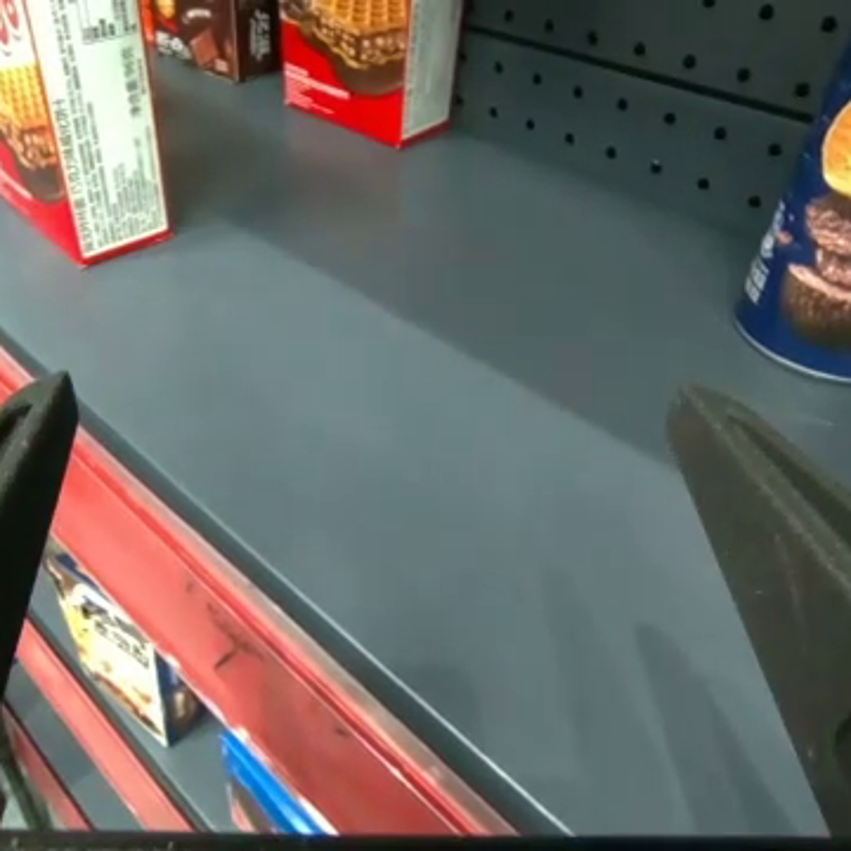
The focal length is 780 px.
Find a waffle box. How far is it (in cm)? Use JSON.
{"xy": [369, 48], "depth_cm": 44.5}
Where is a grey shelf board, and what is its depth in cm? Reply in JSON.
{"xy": [381, 367], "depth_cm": 32.8}
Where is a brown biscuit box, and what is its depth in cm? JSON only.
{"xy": [218, 34], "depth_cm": 53.3}
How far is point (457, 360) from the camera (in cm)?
33.2
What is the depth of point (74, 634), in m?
0.665
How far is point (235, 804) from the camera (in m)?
0.582
